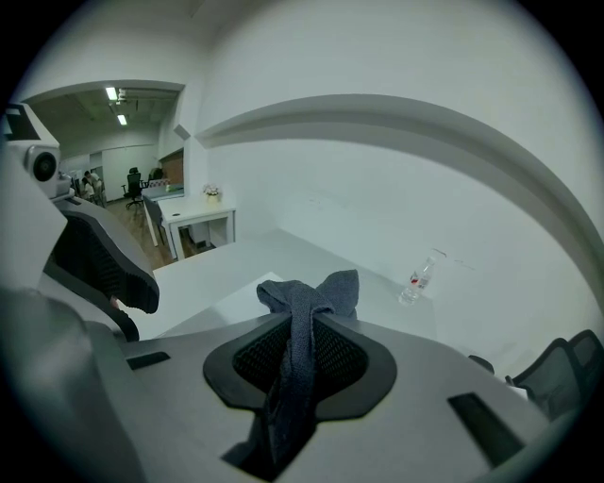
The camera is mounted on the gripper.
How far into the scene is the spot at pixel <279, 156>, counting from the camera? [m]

0.807 meters.

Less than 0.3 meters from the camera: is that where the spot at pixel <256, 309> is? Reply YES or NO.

YES.

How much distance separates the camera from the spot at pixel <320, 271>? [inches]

24.6 inches.

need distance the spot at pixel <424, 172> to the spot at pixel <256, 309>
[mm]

716 millimeters.

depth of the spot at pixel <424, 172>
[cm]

43.8 centimeters.

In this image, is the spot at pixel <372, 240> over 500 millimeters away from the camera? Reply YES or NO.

YES.

